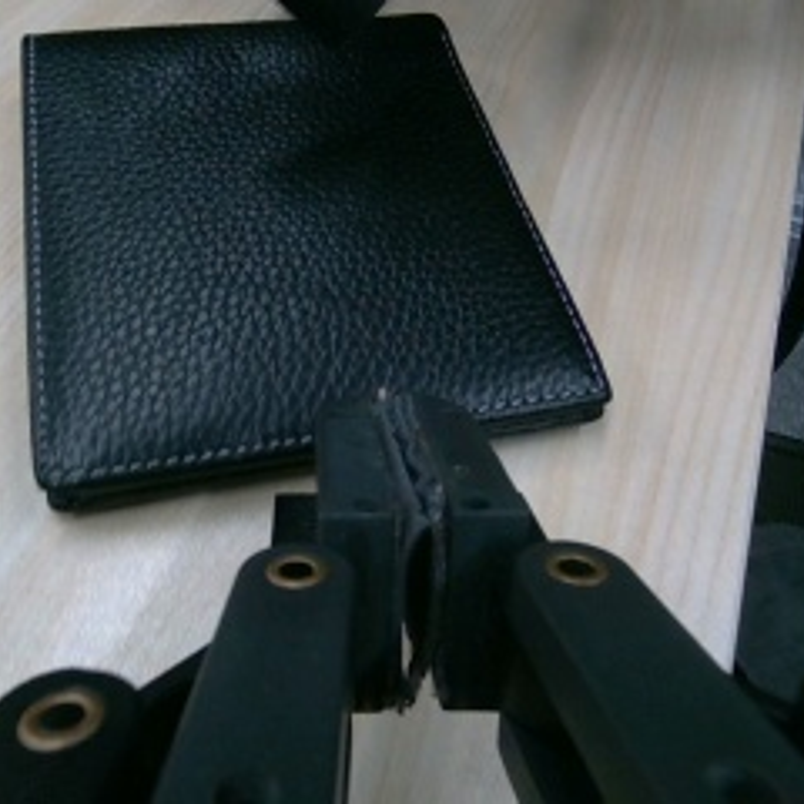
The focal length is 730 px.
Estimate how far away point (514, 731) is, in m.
0.070
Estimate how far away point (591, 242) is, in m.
0.162
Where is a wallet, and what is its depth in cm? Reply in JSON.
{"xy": [289, 259], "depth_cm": 13.9}
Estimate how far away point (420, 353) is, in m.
0.130
